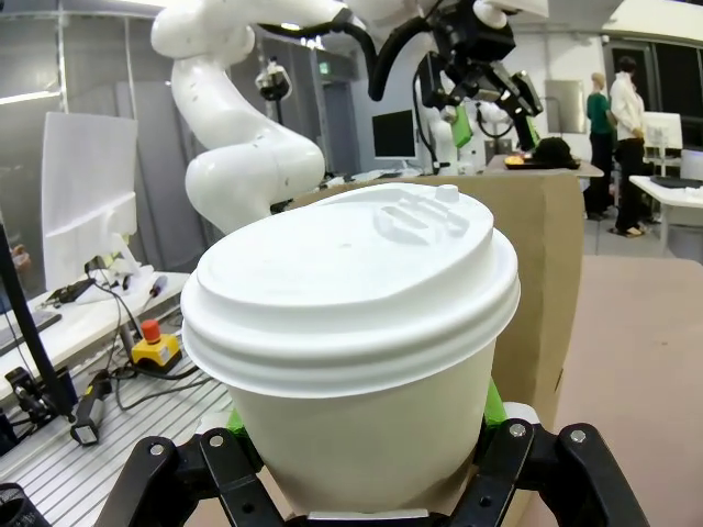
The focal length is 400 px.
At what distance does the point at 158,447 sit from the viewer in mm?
89

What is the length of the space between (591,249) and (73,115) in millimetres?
3643

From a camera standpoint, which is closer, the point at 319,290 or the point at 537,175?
the point at 319,290

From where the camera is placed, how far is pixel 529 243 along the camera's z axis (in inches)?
5.66

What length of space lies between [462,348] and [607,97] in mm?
4916

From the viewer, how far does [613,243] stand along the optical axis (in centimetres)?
316.9

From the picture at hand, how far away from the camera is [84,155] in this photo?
0.746 meters

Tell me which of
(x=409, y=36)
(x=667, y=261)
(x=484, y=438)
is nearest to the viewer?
(x=484, y=438)

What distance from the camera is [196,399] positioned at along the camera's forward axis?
0.646m

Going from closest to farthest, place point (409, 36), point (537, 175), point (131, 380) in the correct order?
point (537, 175) → point (409, 36) → point (131, 380)

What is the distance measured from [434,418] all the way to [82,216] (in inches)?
38.47

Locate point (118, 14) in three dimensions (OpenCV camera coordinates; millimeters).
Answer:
(-1741, -1931, 2156)

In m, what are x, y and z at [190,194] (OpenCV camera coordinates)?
(-0.246, -0.120, 0.569)

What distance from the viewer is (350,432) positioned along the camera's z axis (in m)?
0.077

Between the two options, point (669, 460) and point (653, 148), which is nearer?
point (669, 460)

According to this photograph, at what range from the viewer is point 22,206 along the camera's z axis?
1854 mm

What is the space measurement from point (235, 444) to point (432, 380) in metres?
0.056

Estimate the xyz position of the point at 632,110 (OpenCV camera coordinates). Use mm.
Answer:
(2633, -1536, 2871)

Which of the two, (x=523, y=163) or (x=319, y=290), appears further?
(x=523, y=163)

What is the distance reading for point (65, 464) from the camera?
47.4 centimetres

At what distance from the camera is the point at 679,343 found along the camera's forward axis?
0.356 meters

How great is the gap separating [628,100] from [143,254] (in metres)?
4.519

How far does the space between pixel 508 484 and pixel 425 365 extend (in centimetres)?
4.0
